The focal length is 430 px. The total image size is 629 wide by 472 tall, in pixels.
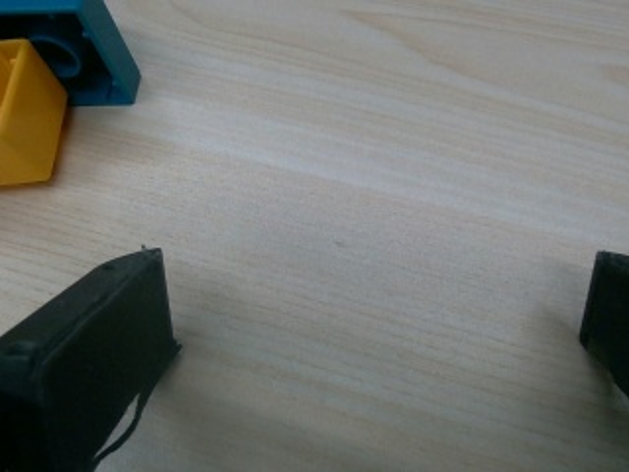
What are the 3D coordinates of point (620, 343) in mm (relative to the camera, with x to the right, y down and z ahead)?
(54, 19, 73)

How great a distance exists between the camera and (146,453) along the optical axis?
8.8cm

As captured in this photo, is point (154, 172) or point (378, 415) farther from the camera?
point (154, 172)

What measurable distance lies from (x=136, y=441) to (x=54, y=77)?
0.322 ft

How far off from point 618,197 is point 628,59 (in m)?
0.056

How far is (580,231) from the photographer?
0.106 m

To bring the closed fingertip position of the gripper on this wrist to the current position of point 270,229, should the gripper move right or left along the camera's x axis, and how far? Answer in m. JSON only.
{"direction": "left", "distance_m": 0.026}

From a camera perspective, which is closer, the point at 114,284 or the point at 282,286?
the point at 114,284

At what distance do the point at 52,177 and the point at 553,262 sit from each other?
0.440 feet

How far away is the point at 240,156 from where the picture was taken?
0.121 meters

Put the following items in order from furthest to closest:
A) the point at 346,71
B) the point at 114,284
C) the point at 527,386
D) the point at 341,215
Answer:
the point at 346,71 → the point at 341,215 → the point at 527,386 → the point at 114,284

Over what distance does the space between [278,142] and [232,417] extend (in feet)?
0.239

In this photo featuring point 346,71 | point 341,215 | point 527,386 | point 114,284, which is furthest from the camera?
point 346,71

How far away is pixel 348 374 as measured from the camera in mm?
93

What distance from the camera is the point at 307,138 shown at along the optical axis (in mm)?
123

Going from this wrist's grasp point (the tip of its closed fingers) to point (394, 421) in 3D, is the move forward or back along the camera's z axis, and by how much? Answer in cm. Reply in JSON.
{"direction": "back", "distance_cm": 2.4}

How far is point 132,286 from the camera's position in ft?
0.234

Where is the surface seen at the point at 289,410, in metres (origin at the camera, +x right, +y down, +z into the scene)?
(-0.005, 0.037, 0.090)

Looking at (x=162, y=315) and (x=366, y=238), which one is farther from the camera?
(x=366, y=238)

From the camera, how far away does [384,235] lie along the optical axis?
108mm

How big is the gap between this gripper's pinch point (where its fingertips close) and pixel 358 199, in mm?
16

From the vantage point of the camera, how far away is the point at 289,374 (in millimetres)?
94

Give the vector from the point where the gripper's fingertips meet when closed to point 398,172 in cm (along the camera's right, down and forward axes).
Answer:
(0.8, -2.4, 0.5)

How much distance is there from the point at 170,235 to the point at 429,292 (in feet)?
0.218

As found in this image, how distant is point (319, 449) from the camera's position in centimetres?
8.7

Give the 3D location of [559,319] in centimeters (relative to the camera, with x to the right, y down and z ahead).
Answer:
(5.7, 1.9, 9.6)

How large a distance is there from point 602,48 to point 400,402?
132mm
